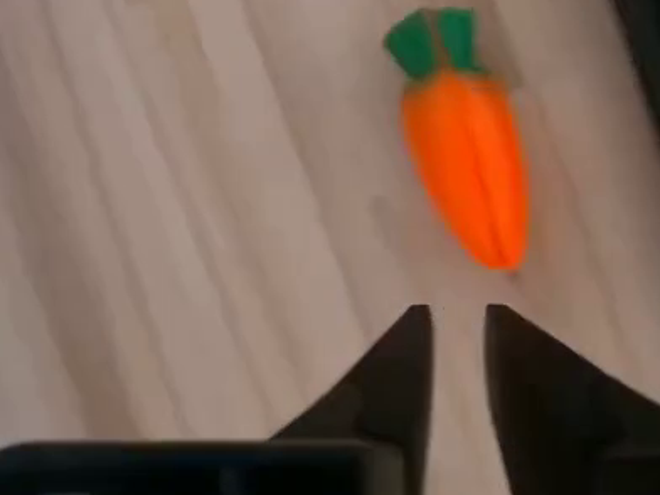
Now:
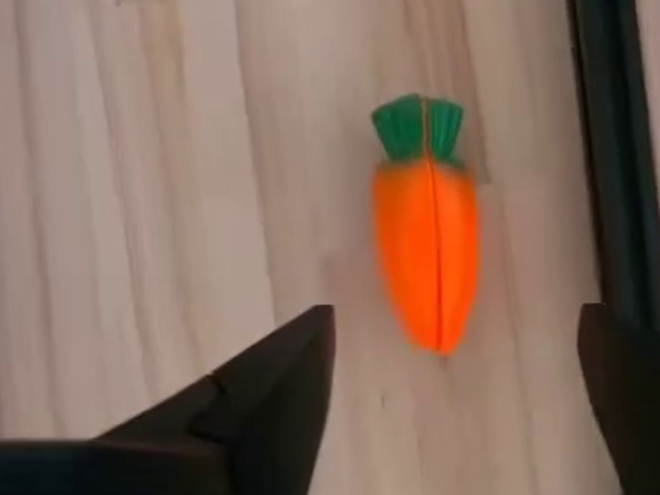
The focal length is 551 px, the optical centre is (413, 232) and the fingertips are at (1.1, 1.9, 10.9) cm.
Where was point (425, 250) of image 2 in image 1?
[464, 165]
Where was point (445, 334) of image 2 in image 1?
[506, 247]
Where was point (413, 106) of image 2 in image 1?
[418, 21]
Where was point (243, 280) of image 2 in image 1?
[303, 240]
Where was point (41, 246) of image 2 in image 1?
[121, 246]
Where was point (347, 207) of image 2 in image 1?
[386, 145]
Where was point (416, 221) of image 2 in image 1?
[449, 137]
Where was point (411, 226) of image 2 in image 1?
[445, 143]
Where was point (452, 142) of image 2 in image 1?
[469, 48]
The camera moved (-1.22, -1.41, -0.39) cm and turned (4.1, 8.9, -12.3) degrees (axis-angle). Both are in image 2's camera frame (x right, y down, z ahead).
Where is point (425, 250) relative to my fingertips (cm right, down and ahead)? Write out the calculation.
Match in image 1: (464, 165)
Lens distortion: small
Without the rotation = (464, 165) rotated by (-4.1, -8.9, 12.3) degrees = (388, 208)
Disparity in y = 208 − 250 = -42 px
Pixels from centre = 208 − 232 = -24 px
Depth = (focal length × move down − pixels from centre × move ahead) / disparity = (551 × (-1.41) − (-24) × (-0.39)) / (-42) = (-776.91 − 9.36) / (-42) = -786.27 / (-42) = 18.7 cm
Right of the camera = (x − centre x) × depth / focal length = (425 − 413) × 18.7 / 551 = 0.4 cm
Down from the camera = (y − centre y) × depth / focal length = (250 − 232) × 18.7 / 551 = 0.6 cm
From the fingertips = (right, down, depth) − fingertips = (0.4, 0.6, 18.7) − (1.1, 1.9, 10.9) = (-0.7, -1.3, 7.8) cm
Is that point where the fingertips would close? no
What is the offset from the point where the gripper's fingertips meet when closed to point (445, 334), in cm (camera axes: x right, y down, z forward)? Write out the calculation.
Match in image 1: (506, 247)
Lens distortion: small
Without the rotation = (506, 247) rotated by (-4.1, -8.9, 12.3) degrees = (411, 296)
Disparity in y = 296 − 334 = -38 px
Pixels from centre = 296 − 232 = 64 px
Depth = (focal length × move down − pixels from centre × move ahead) / disparity = (551 × (-1.41) − 64 × (-0.39)) / (-38) = (-776.91 − (-24.96)) / (-38) = -751.95 / (-38) = 19.8 cm
Right of the camera = (x − centre x) × depth / focal length = (445 − 413) × 19.8 / 551 = 1.1 cm
Down from the camera = (y − centre y) × depth / focal length = (334 − 232) × 19.8 / 551 = 3.7 cm
From the fingertips = (right, down, depth) − fingertips = (1.1, 3.7, 19.8) − (1.1, 1.9, 10.9) = (0.0, 1.8, 8.9) cm
Is that point where the fingertips would close? no
